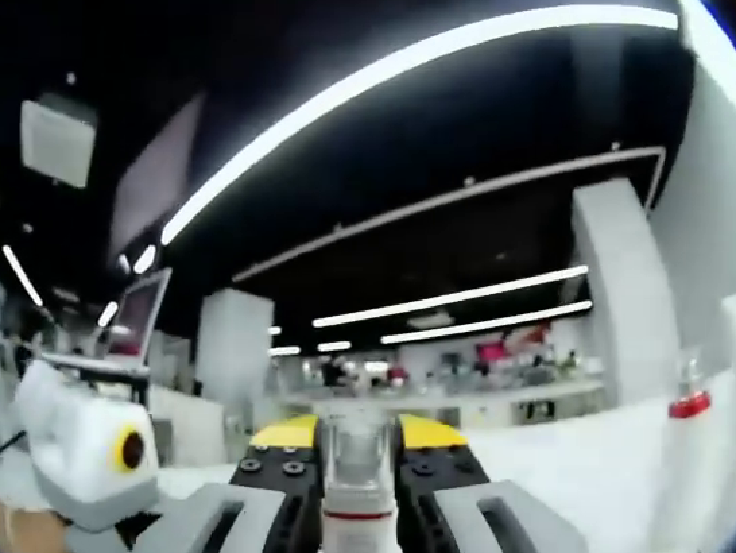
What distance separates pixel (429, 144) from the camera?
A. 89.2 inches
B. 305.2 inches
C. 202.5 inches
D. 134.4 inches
A
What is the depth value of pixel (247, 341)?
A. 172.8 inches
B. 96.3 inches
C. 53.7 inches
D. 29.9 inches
A
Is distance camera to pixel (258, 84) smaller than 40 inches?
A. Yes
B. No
B
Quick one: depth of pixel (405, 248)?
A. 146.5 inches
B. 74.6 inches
A
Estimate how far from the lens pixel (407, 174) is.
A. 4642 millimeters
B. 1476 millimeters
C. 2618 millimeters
C
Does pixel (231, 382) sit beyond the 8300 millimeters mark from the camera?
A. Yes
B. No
B
